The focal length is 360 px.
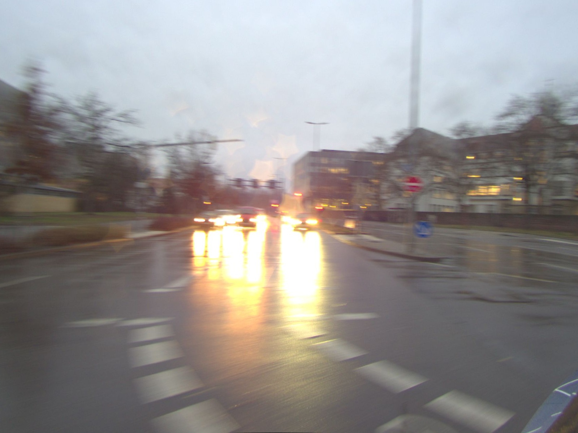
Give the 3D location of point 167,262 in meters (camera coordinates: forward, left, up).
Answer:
(10.12, 3.47, -1.27)

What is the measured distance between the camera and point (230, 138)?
21265 millimetres

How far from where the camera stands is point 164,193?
6625 centimetres

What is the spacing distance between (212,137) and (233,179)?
47756 mm

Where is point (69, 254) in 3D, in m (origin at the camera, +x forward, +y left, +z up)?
(11.83, 7.36, -1.21)

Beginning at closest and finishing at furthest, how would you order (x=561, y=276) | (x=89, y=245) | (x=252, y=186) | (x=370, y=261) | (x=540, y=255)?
1. (x=561, y=276)
2. (x=370, y=261)
3. (x=540, y=255)
4. (x=89, y=245)
5. (x=252, y=186)

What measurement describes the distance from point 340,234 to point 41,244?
628 inches

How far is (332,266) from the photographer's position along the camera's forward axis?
389 inches

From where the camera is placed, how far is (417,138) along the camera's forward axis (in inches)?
2844

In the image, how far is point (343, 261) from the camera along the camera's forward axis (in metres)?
10.9

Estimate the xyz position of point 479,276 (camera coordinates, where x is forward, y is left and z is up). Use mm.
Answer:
(8532, -4437, -1362)

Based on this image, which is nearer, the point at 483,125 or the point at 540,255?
the point at 540,255

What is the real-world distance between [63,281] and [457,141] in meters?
68.0

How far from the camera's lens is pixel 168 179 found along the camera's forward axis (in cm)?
6723

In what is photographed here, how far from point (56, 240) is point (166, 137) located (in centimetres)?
6691

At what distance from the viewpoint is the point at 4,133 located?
1143cm

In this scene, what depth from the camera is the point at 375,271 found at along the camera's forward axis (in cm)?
913

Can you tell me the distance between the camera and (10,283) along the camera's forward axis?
276 inches

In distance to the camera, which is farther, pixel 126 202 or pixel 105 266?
pixel 126 202

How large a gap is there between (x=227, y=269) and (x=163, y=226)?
17388 millimetres

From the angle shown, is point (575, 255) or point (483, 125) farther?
point (483, 125)

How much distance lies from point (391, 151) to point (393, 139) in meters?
3.67

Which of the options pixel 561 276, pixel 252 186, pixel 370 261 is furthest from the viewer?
pixel 252 186
